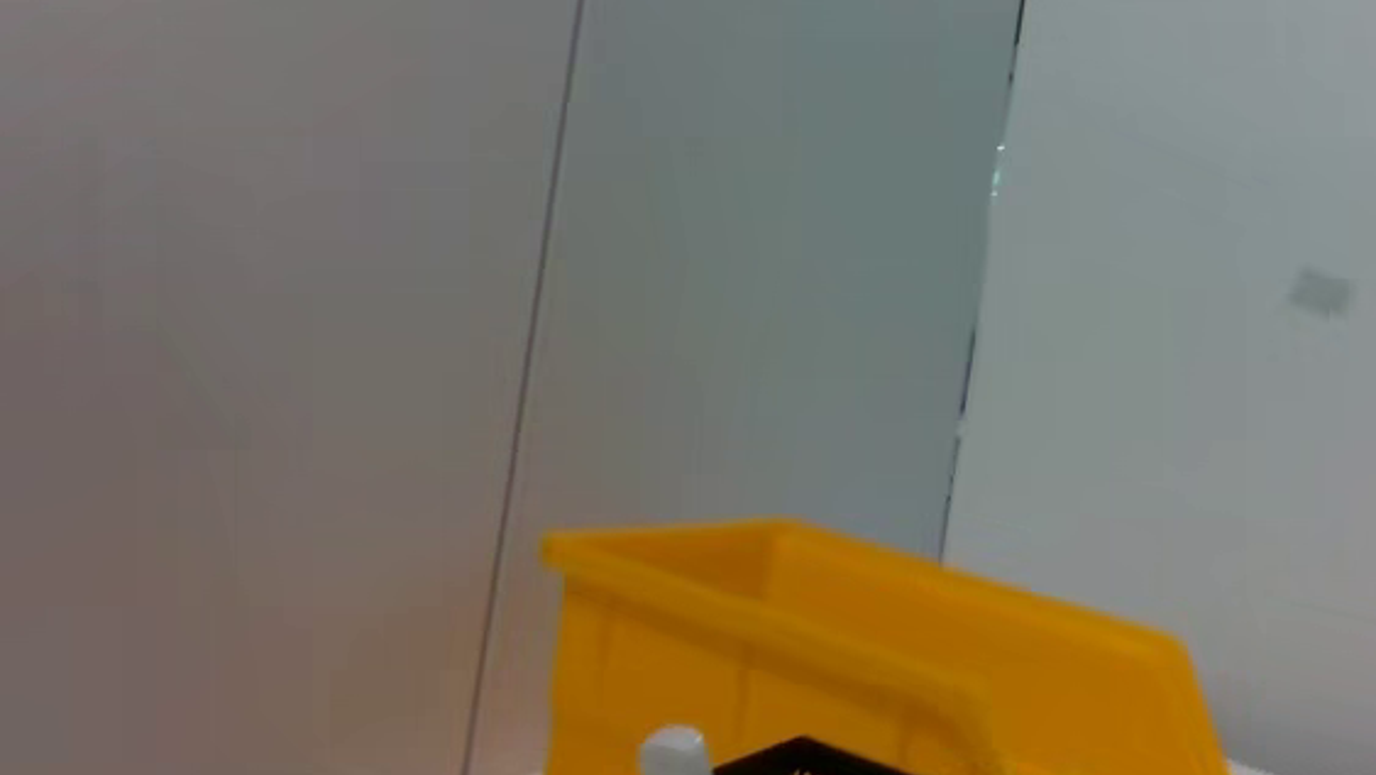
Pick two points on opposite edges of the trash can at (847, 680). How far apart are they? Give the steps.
Actual size ≈ 22.3 cm
Edge pixels: (553, 680), (1196, 680)
Apparent size = 1196 − 553 = 643 px
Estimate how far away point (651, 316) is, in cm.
66.3
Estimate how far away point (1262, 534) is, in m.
0.87
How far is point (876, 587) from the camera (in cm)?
59.4
